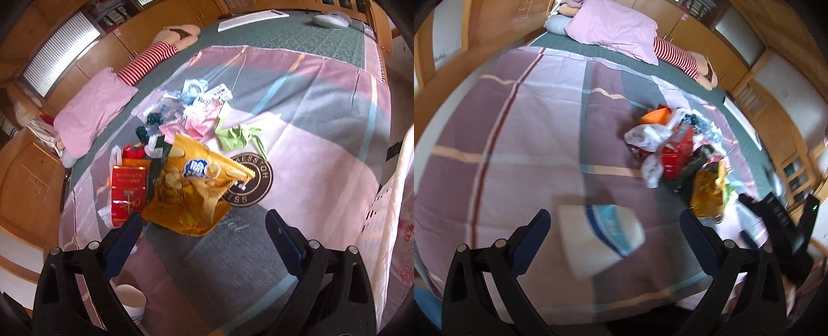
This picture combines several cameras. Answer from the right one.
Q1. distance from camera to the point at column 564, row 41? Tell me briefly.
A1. Close to 49.4 cm.

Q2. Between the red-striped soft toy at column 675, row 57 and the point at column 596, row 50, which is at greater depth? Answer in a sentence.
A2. It's the red-striped soft toy at column 675, row 57.

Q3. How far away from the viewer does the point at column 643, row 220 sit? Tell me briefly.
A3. 22.3 cm or so.

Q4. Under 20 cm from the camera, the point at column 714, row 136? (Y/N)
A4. N.

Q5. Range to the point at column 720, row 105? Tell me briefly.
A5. 82.4 cm, roughly.

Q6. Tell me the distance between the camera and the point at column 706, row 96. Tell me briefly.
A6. Roughly 78.3 cm from the viewpoint.

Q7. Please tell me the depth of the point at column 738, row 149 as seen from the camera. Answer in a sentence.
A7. I'd estimate 53.6 cm.

